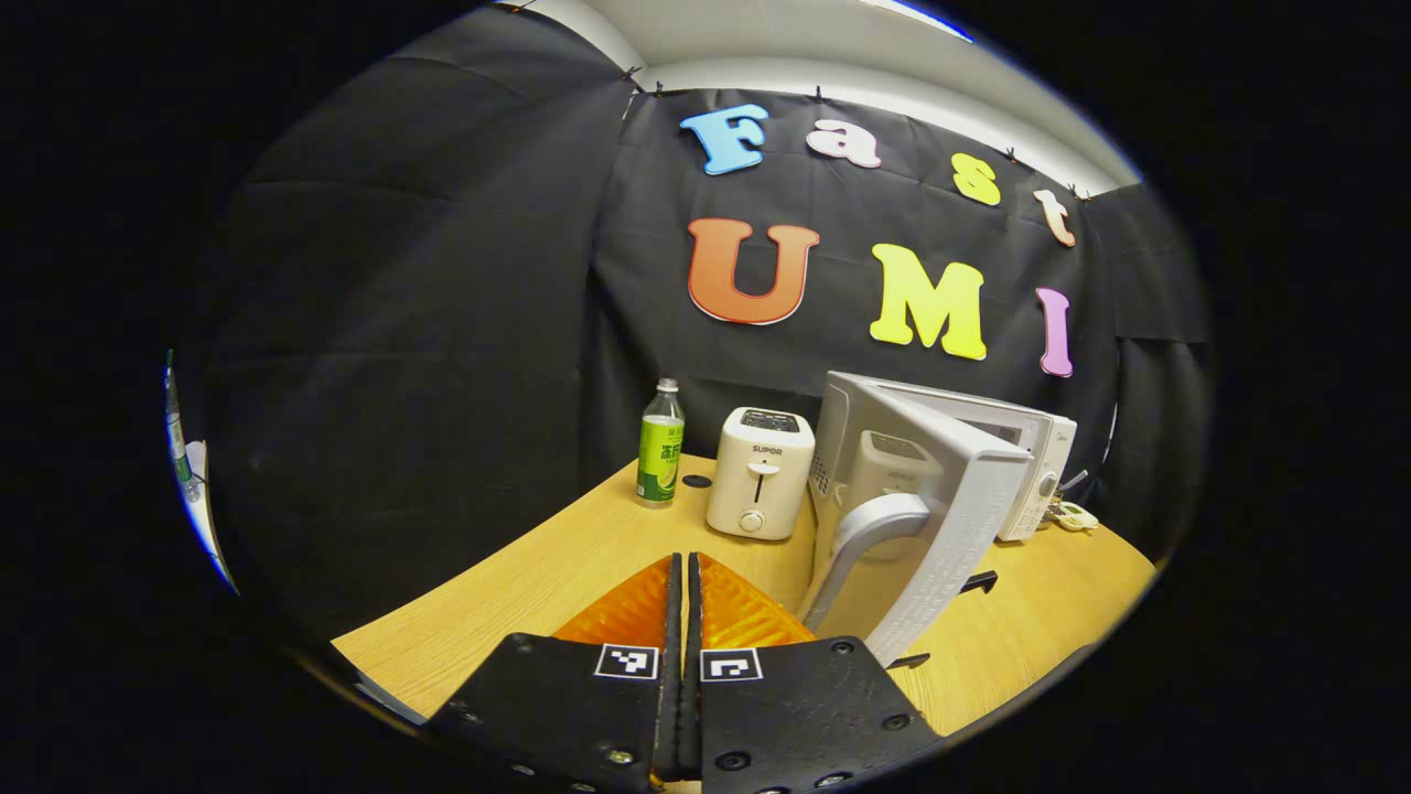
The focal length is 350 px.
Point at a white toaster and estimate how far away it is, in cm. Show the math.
Location: (766, 437)
Opposite edges: (716, 465), (806, 482)
Span in the image = sqrt((806 - 716)^2 + (482 - 465)^2) = 92 px
Physical span ≈ 11.0 cm
Depth = focal length * physical span / span in the image = 350 * 11.0 / 92 = 41.8 cm
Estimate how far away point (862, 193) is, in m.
0.71
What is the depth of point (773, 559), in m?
0.37
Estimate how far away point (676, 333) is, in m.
0.78
